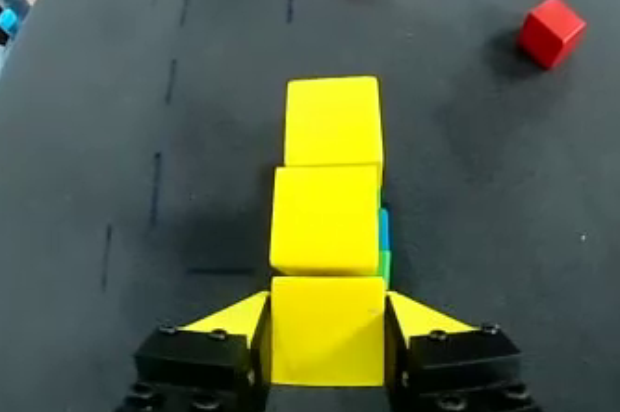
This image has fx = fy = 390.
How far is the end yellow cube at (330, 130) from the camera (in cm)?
12.3
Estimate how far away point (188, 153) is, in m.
0.225
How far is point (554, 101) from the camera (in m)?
0.215
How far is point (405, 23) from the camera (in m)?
0.249
